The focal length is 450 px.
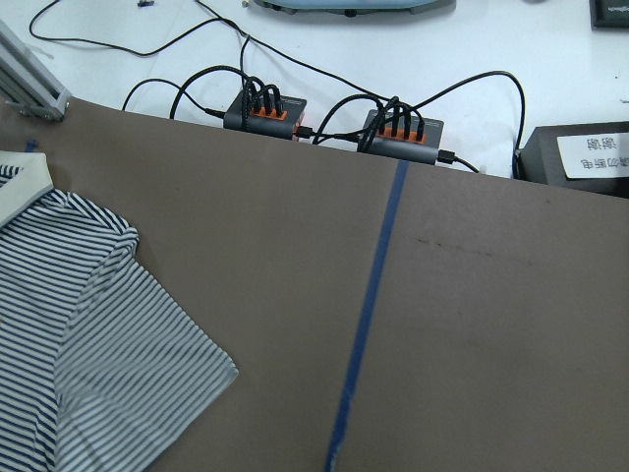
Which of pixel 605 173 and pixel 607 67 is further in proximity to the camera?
pixel 607 67

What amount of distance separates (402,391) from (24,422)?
330 mm

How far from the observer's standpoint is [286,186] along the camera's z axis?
1.476 feet

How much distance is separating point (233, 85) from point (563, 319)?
496mm

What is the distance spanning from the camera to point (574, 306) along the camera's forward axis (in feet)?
1.245

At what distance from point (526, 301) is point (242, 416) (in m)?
0.258

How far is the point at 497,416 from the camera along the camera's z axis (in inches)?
14.06

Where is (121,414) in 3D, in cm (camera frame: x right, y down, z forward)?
(-16.7, 15.5, 39.1)

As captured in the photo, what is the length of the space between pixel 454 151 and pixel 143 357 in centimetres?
41.3

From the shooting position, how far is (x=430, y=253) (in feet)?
1.343

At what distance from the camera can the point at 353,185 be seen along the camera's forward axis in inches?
17.39

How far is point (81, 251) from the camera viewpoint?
1.472 feet

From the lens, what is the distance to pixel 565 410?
0.353 m

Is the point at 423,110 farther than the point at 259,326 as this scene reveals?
Yes

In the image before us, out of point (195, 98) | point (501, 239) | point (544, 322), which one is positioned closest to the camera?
point (544, 322)

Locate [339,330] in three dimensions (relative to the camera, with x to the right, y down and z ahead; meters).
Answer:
(0.021, 0.084, 0.395)

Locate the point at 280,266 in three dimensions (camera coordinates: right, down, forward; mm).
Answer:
(-33, 30, 422)

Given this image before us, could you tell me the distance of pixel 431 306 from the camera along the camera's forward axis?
0.393 metres

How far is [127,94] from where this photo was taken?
0.650 m

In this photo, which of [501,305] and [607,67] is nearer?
[501,305]

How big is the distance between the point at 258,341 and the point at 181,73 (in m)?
0.437

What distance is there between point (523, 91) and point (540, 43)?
0.301 ft

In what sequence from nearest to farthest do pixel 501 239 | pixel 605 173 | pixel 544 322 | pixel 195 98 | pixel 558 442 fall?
pixel 558 442 → pixel 544 322 → pixel 501 239 → pixel 605 173 → pixel 195 98
